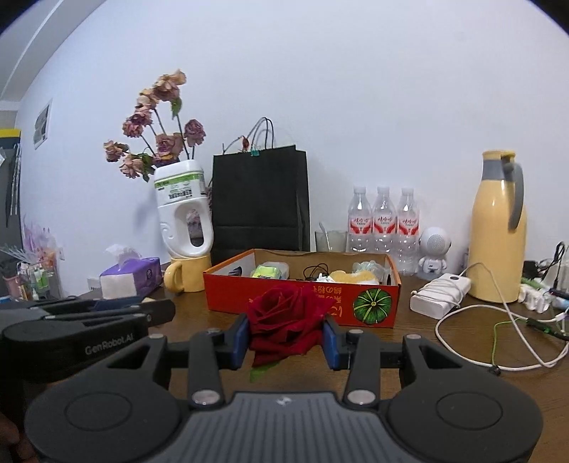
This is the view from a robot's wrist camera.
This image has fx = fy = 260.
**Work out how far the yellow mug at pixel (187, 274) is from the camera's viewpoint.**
551 mm from the camera.

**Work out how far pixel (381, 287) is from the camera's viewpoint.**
365 mm from the camera.

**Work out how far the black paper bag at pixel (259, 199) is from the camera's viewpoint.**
661 mm from the camera.

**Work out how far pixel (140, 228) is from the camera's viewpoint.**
958 mm from the camera.

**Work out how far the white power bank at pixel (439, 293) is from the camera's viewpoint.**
412 mm from the camera.

